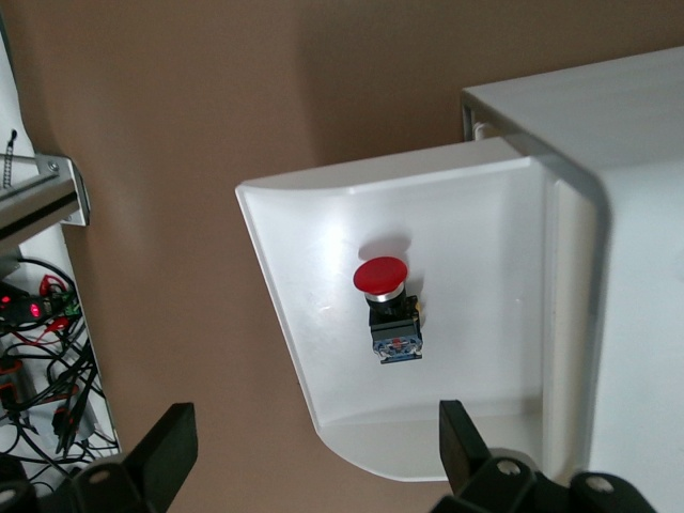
[INFO] farthest of the spot at (x=564, y=129) and the spot at (x=155, y=435): the spot at (x=564, y=129)
[INFO] the spot at (x=146, y=211) depth from viewpoint: 46 cm
[INFO] the spot at (x=579, y=207) ↔ the spot at (x=124, y=307) distance: 53 cm
